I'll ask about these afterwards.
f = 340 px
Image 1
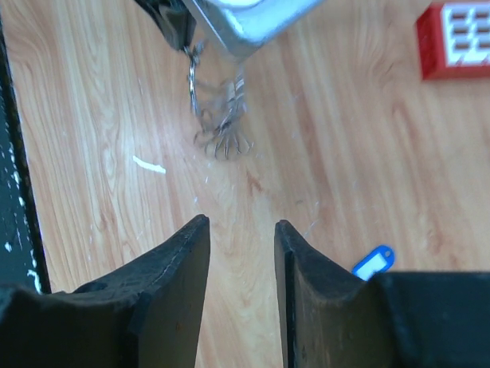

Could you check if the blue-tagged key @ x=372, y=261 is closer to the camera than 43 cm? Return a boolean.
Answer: true
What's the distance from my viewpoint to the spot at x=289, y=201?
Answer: 32.3 cm
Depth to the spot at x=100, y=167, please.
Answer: 32.4 cm
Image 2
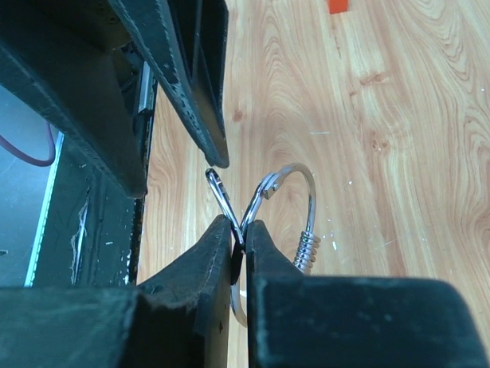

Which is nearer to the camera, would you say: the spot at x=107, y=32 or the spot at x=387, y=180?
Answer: the spot at x=107, y=32
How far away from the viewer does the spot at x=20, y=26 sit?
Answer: 12.6 cm
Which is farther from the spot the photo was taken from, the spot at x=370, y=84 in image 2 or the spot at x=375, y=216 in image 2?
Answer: the spot at x=370, y=84 in image 2
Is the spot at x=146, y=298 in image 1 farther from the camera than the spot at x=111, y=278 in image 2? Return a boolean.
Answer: false
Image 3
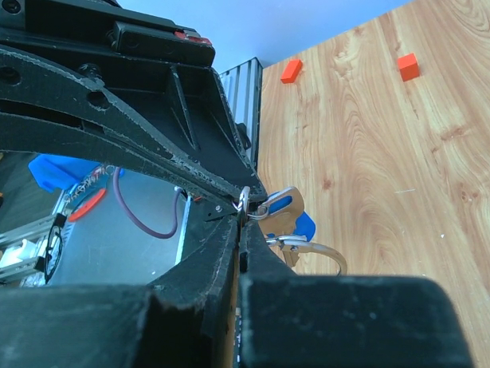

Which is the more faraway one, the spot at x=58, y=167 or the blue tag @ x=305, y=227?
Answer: the spot at x=58, y=167
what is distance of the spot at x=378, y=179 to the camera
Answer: 43.7 cm
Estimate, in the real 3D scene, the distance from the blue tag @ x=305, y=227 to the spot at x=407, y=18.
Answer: 56.7 cm
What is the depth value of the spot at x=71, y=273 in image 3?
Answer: 69.0 cm
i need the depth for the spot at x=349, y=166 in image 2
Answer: 36.8 cm
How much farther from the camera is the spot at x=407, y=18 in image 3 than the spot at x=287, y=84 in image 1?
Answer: 24.6 cm
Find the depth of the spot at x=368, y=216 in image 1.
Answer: 32.2 cm
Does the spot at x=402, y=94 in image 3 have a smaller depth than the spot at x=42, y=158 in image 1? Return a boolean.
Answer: false
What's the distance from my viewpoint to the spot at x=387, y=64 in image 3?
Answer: 54.1 cm
